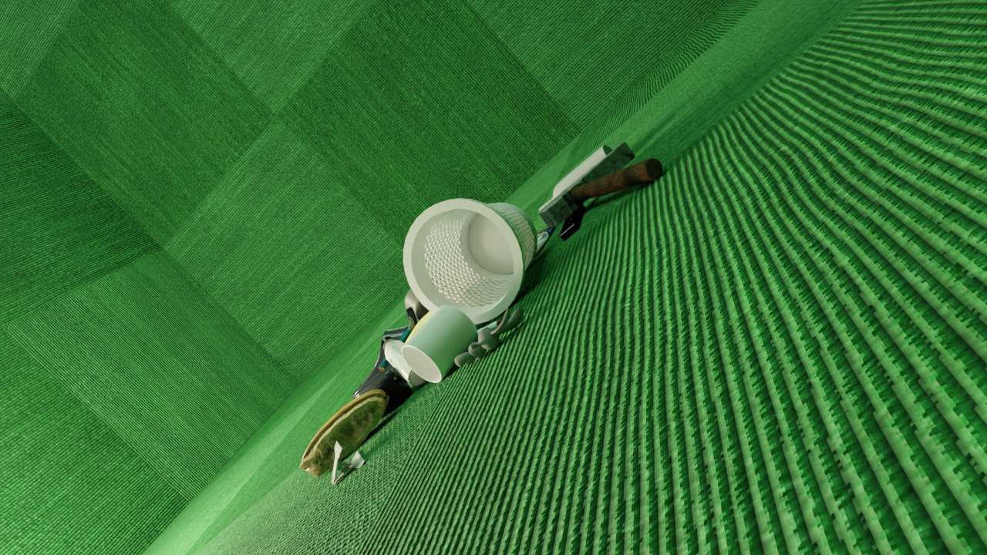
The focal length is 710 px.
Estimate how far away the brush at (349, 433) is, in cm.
110.0
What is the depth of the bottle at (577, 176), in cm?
144.0
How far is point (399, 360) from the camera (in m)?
1.111
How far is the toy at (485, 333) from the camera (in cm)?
92.2
